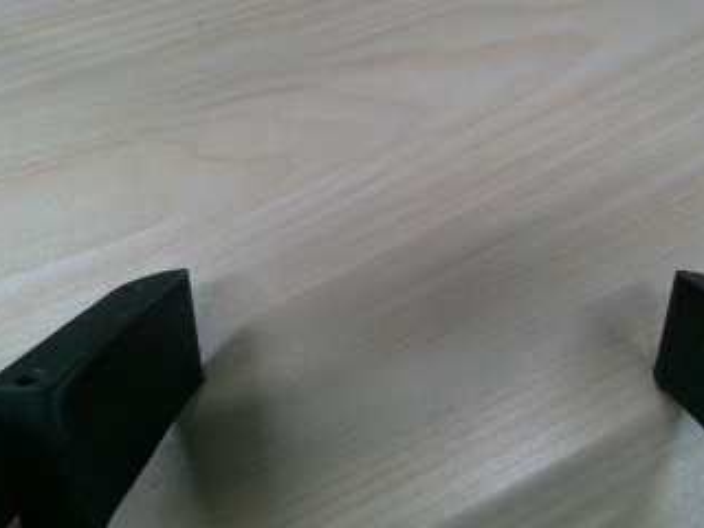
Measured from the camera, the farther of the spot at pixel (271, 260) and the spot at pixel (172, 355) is the spot at pixel (271, 260).
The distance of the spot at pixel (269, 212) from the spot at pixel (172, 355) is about 7.6 cm.
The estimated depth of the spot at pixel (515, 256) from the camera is 14.9 cm.
